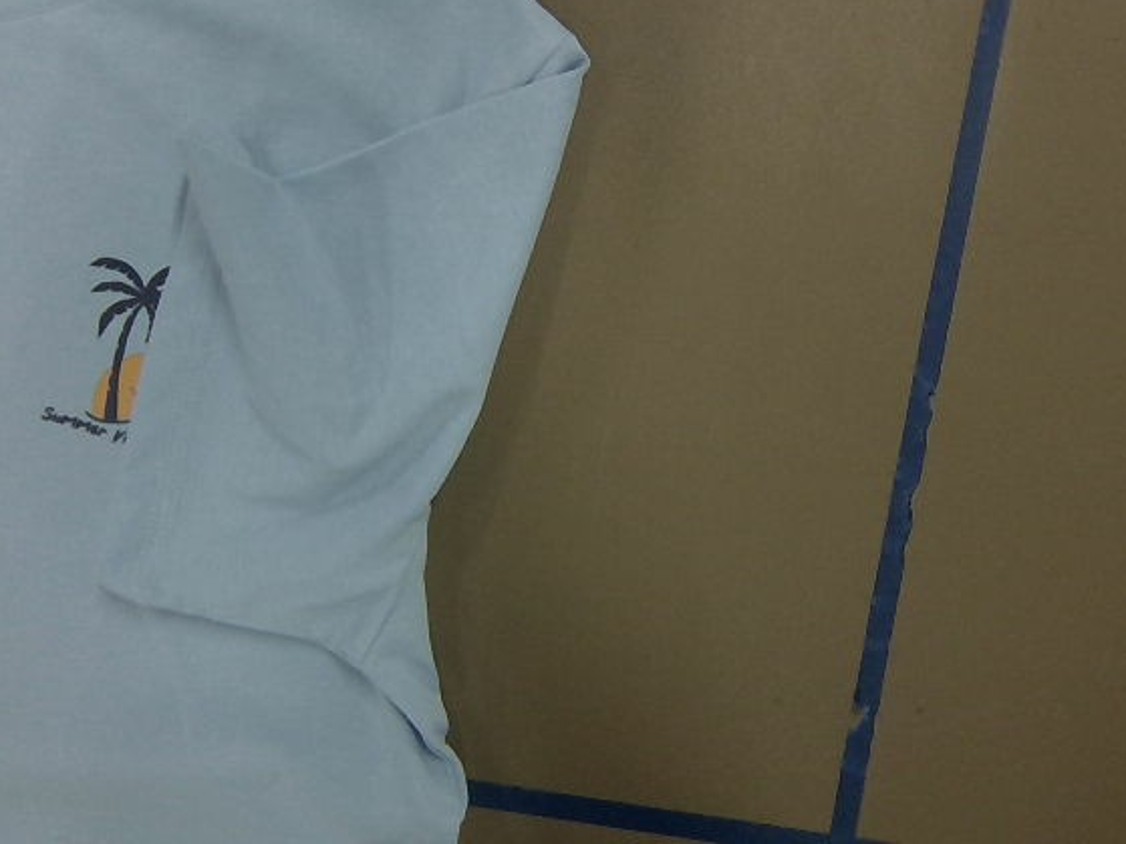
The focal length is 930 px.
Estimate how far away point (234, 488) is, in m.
0.34
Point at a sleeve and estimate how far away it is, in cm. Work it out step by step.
Location: (339, 295)
Edges: (158, 313), (487, 384)
Size in the image = √((487 − 158)² + (384 − 313)²) = 337 px
Real size ≈ 12.2 cm
Depth = focal length × real size ÷ size in the image = 930 × 12.2 ÷ 337 = 33.7 cm
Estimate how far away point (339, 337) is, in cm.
33.9
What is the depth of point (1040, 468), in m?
0.36
